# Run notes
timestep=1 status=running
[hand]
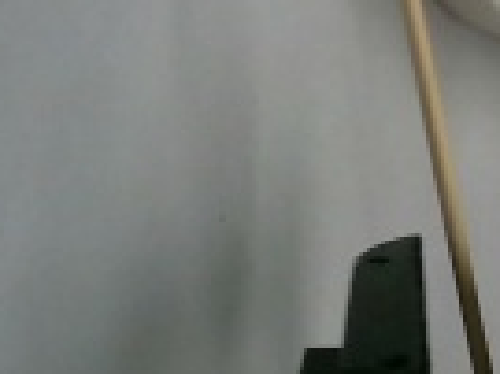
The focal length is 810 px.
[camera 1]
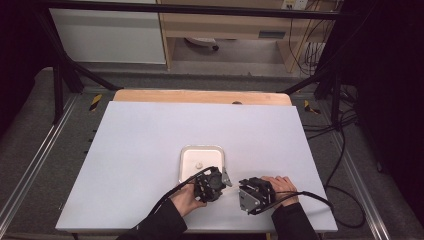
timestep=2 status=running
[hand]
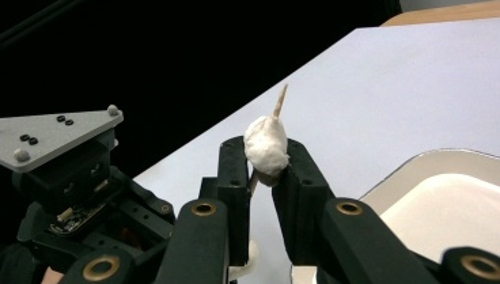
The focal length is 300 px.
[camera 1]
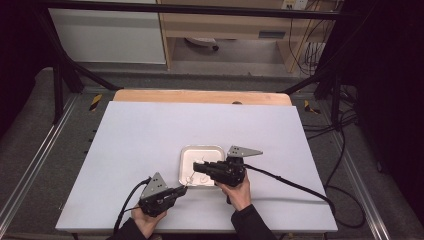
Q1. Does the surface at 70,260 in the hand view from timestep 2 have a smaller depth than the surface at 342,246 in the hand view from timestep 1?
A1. nope

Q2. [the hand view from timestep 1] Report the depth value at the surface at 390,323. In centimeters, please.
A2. 7.8

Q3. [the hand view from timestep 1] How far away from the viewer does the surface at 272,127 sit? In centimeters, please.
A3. 12.6

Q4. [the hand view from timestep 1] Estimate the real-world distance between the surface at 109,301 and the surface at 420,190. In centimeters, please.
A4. 5.9

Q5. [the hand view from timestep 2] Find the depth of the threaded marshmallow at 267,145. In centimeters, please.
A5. 9.3

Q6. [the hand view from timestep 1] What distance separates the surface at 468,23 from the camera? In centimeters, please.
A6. 14.7

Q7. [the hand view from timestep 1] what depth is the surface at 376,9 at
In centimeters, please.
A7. 13.9

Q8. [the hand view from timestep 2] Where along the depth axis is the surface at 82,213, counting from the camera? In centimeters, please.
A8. 17.3

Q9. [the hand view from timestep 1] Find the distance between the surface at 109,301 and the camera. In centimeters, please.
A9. 11.1

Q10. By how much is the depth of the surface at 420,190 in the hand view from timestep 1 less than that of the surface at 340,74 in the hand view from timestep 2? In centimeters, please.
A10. 30.7

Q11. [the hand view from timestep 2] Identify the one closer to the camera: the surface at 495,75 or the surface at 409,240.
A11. surface at 409,240

